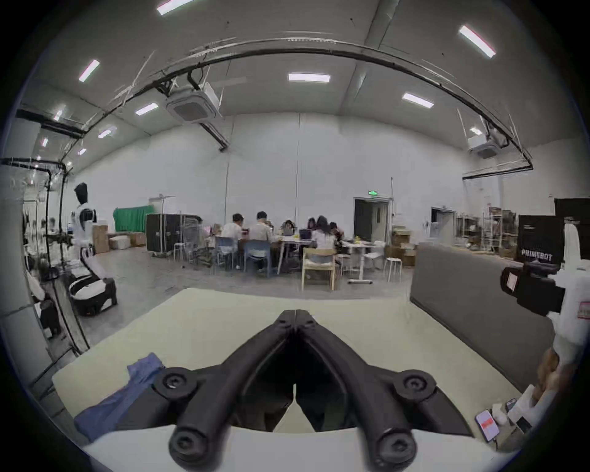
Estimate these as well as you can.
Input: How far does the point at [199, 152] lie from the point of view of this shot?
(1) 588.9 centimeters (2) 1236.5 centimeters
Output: (1) 588.9 centimeters
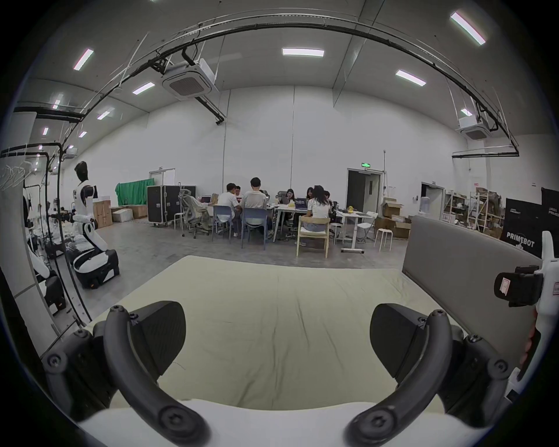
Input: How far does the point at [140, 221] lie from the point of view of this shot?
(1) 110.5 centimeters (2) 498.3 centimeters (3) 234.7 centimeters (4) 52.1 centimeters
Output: (2) 498.3 centimeters
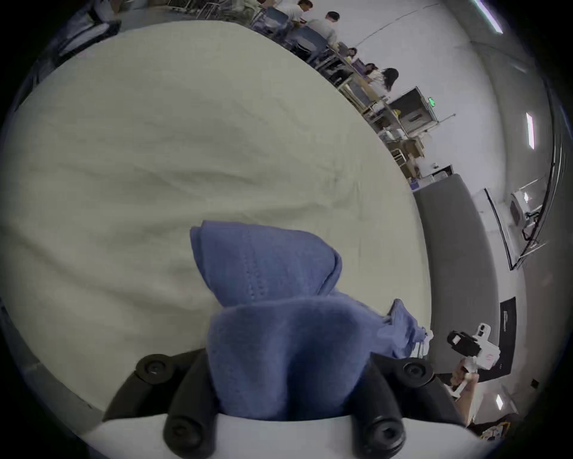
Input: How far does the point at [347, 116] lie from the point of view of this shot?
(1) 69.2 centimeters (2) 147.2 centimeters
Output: (1) 69.2 centimeters
